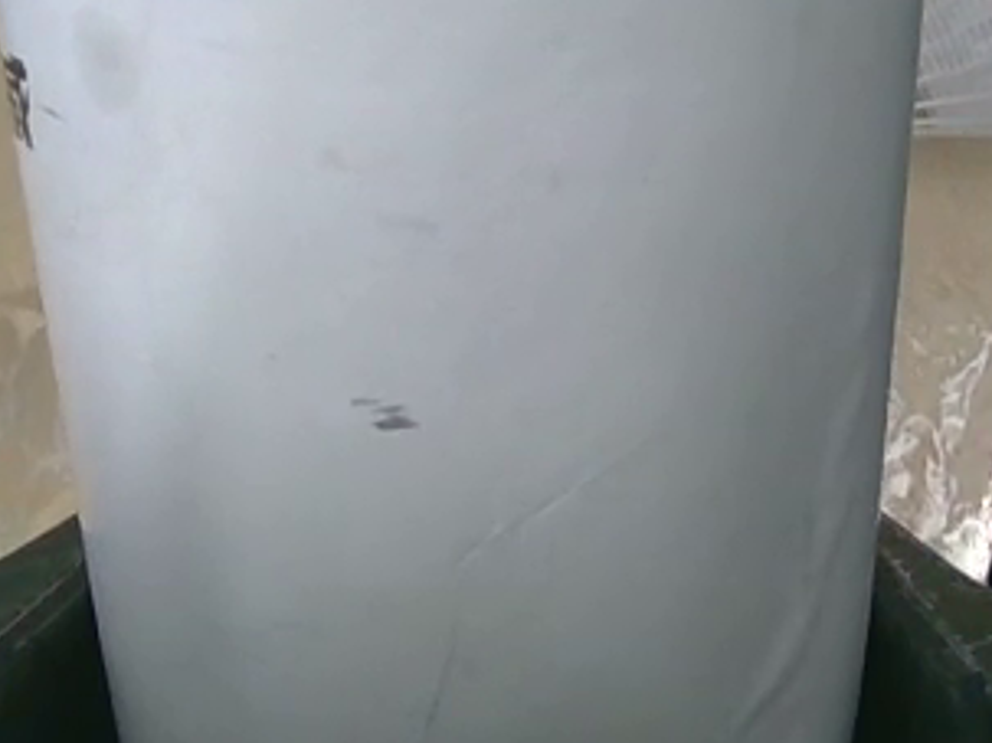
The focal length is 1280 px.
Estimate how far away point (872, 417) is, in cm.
8.8
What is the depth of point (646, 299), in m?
0.071
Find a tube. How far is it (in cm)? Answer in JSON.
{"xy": [476, 142], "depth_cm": 6.6}
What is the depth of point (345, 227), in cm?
6.8
